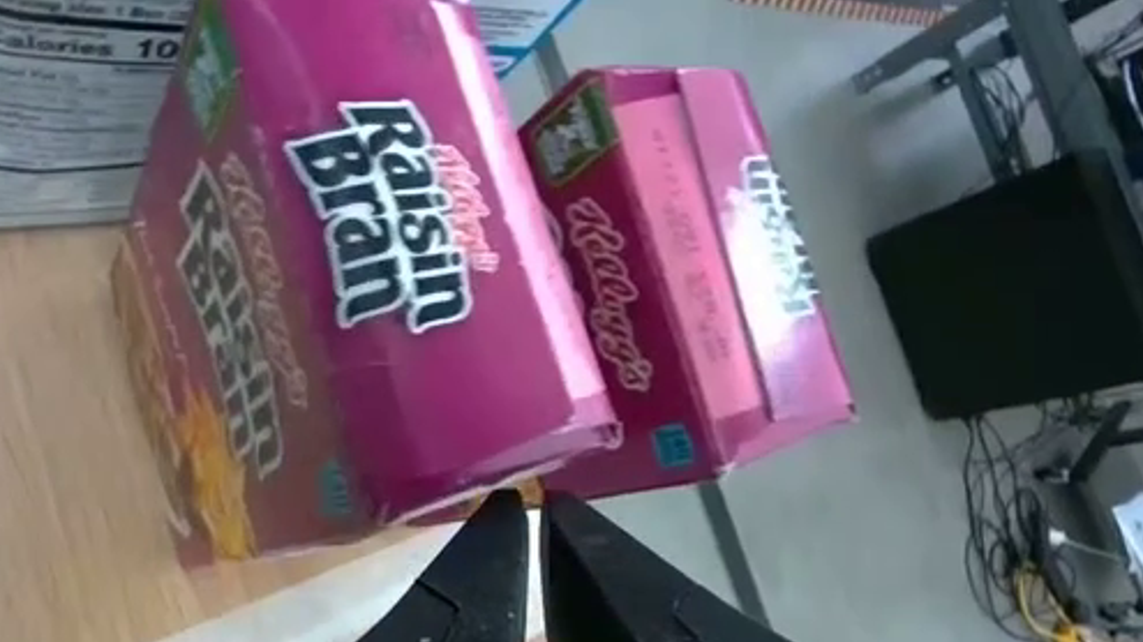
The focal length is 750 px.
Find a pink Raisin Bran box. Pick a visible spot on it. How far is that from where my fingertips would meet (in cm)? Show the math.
Where the fingertips would meet: at (547, 528), depth ≈ 10.9 cm
Pink Raisin Bran box: at (647, 148), depth ≈ 12.4 cm
Ahead = object depth − fingertip depth = 12.4 − 10.9 = 1.5 cm
Right of the fingertips ≈ 1.8 cm
Down from the fingertips ≈ -6.0 cm
Straight-line distance = √(ahead² + right² + down²) = √(1.5² + 1.8² + (-6.0)²) = 6.4 cm
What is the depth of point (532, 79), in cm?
164.9
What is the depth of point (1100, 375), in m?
1.78
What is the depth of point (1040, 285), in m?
1.85
